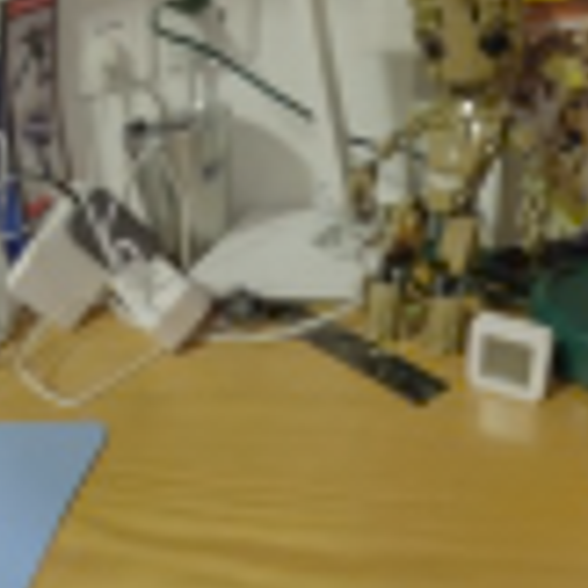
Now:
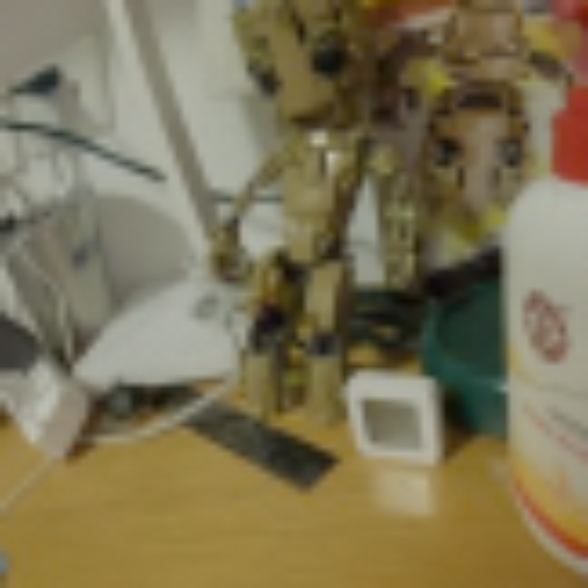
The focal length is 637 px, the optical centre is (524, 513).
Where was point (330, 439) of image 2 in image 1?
[443, 367]
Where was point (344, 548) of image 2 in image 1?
[453, 457]
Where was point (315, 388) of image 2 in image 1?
[434, 321]
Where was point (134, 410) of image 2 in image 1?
[251, 316]
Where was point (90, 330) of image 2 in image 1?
[206, 240]
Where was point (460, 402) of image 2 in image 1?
[564, 353]
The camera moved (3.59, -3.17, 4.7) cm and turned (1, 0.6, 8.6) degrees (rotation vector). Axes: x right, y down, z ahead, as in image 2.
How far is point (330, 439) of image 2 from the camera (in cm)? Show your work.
Same point in image 1: (443, 367)
Lens distortion: too large to triangulate
Depth by eye ≈ 31.7 cm
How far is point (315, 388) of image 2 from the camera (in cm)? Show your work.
Same point in image 1: (434, 321)
Lens distortion: too large to triangulate
Depth by eye ≈ 31.3 cm
